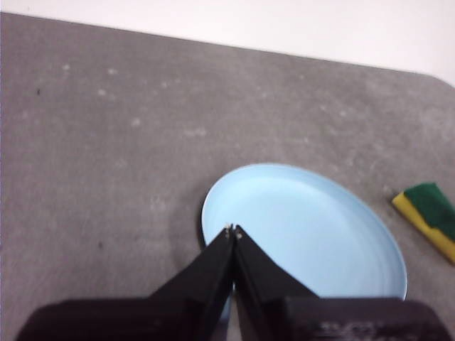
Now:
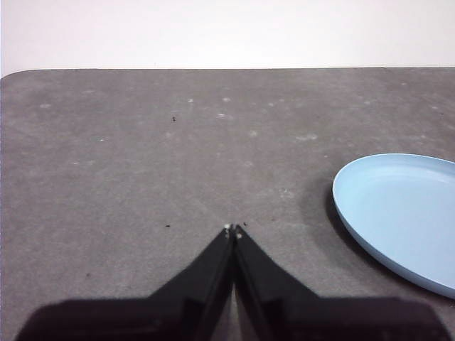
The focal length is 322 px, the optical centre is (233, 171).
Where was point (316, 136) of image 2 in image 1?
[204, 132]
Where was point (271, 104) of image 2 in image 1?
[164, 85]
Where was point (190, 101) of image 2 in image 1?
[66, 68]
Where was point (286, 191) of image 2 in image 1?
[159, 201]
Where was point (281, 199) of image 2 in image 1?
[150, 211]
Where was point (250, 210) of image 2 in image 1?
[111, 226]
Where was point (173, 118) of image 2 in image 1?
[38, 91]
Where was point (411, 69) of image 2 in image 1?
[312, 61]
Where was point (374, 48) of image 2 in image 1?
[280, 34]
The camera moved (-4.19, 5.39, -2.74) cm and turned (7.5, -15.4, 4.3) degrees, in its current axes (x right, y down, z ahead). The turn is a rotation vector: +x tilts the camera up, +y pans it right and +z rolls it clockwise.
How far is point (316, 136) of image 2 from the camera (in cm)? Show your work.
Same point in image 1: (204, 132)
Lens distortion: small
Corrected for the turn = (204, 132) rotated by (-7.5, 15.4, -4.3) degrees = (290, 173)
Parallax in y = 173 - 136 = 37 px
Pixels from centre = 173 - 171 = 2 px
Depth = (focal length * move down - pixels from centre * move ahead) / parallax = (322 * 5.39 - 2 * (-2.74)) / 37 = (1735.58 - (-5.48)) / 37 = 1741.06 / 37 = 47.1 cm
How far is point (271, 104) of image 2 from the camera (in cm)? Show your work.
Same point in image 1: (164, 85)
Lens distortion: small
Corrected for the turn = (164, 85) rotated by (-7.5, 15.4, -4.3) degrees = (248, 132)
Parallax in y = 132 - 104 = 28 px
Pixels from centre = 132 - 171 = -39 px
Depth = (focal length * move down - pixels from centre * move ahead) / parallax = (322 * 5.39 - (-39) * (-2.74)) / 28 = (1735.58 - 106.86) / 28 = 1628.72 / 28 = 58.2 cm
